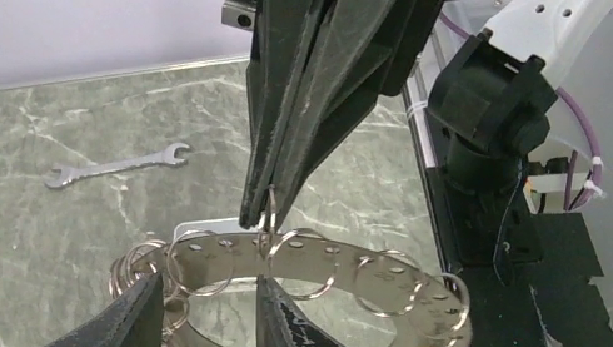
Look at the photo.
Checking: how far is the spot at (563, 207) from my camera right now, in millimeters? 533
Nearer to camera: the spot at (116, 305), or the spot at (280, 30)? spot at (116, 305)
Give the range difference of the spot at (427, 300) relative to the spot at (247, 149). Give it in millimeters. -446
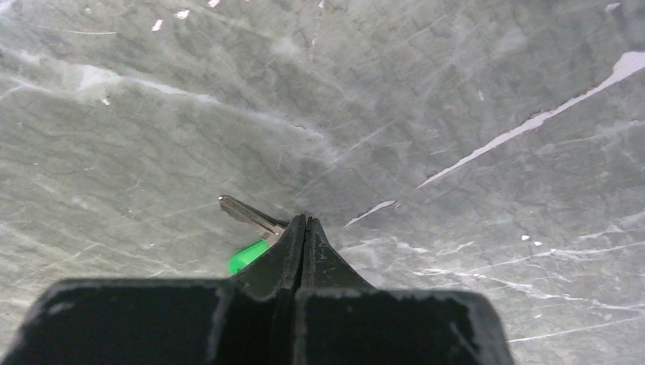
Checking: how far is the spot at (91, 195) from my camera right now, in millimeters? 141
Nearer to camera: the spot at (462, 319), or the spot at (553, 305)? spot at (462, 319)
